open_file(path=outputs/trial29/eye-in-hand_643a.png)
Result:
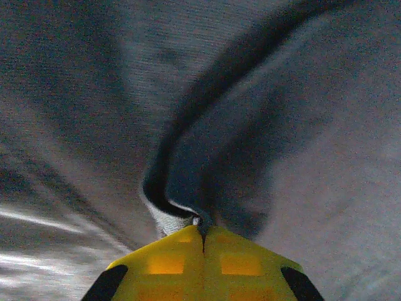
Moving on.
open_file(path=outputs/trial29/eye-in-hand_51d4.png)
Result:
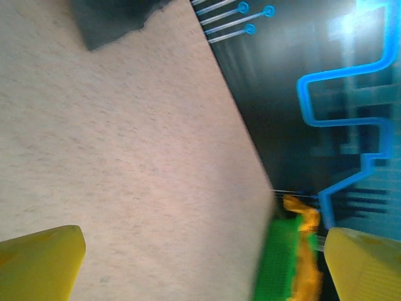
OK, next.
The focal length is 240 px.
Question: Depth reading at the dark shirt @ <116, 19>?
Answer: Approximately 24.2 centimetres.

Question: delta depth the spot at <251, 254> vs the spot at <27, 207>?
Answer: Approximately 41.8 centimetres.

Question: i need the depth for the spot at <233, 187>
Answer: Approximately 56.0 centimetres.

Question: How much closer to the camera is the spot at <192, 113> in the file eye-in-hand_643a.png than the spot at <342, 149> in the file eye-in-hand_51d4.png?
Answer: 45.4 centimetres.

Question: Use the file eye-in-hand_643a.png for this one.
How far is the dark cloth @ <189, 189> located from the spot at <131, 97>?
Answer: Approximately 4.4 centimetres.

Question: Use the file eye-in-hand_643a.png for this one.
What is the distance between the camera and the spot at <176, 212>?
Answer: Approximately 9.9 centimetres.

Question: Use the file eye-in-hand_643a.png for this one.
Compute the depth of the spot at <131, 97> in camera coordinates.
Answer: Approximately 8.8 centimetres.

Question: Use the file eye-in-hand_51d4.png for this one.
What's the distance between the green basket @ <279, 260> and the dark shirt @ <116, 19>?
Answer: Approximately 66.2 centimetres.

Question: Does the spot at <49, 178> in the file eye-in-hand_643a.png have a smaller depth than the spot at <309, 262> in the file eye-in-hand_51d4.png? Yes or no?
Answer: Yes.

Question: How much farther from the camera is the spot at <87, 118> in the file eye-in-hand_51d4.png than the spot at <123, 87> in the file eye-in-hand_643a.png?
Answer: 19.0 centimetres.

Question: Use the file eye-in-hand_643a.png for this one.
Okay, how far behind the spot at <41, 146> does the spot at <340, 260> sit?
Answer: Approximately 12.5 centimetres.

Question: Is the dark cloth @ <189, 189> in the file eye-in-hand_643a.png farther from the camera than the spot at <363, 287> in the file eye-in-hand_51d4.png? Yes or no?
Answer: Yes.

